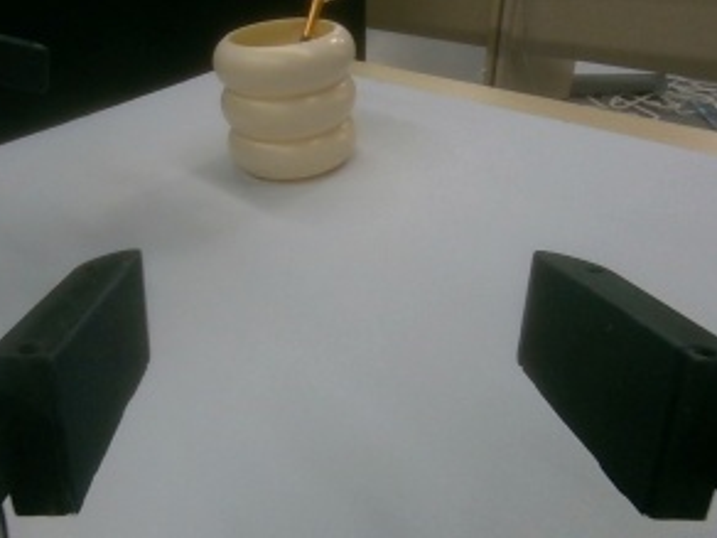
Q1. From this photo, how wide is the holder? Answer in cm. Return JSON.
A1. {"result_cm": 9.7}

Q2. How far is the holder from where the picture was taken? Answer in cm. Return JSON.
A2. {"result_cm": 36.9}

